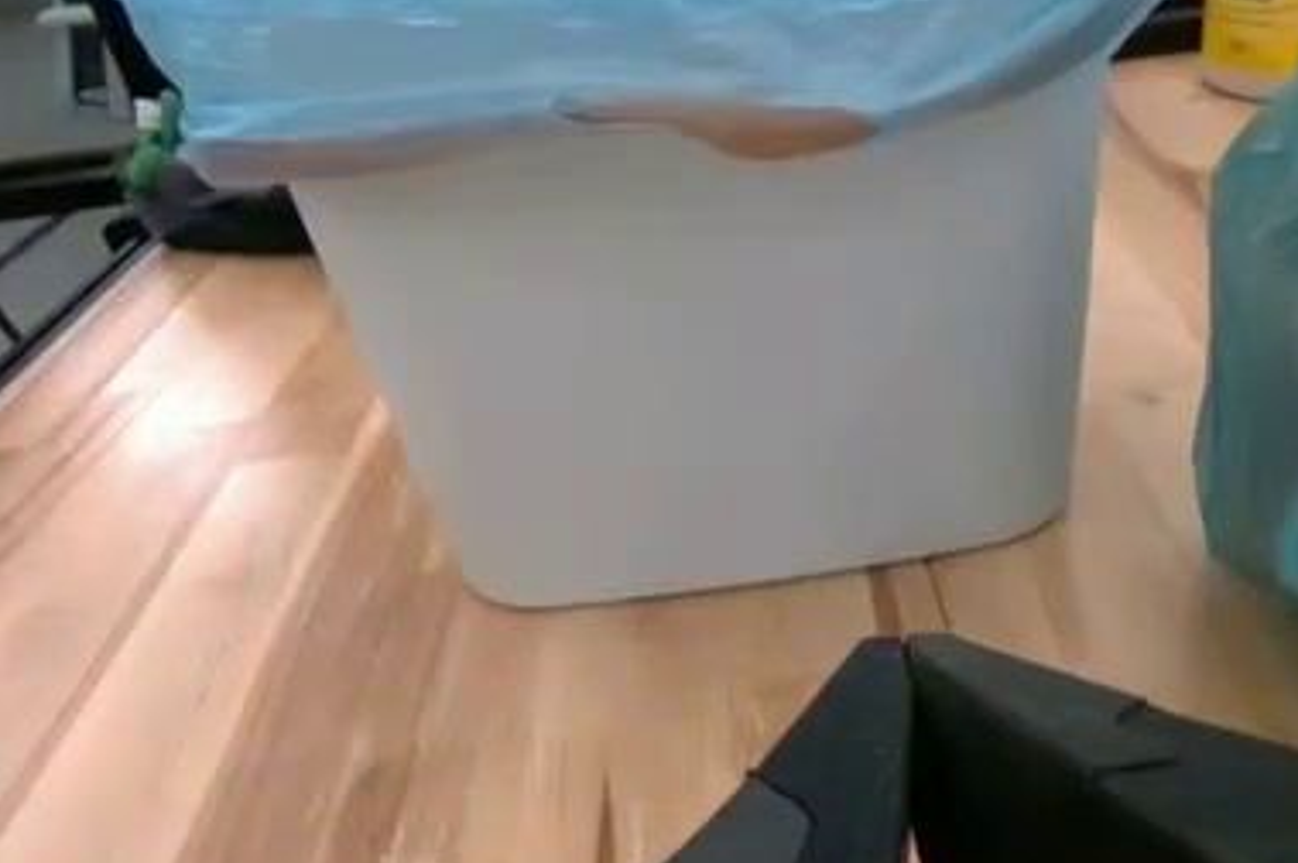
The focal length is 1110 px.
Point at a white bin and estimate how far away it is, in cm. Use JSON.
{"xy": [727, 361], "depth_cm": 26.5}
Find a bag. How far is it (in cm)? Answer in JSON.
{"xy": [385, 5], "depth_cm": 20.1}
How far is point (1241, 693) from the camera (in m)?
0.26
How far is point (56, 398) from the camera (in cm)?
47.5
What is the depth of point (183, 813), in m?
0.27
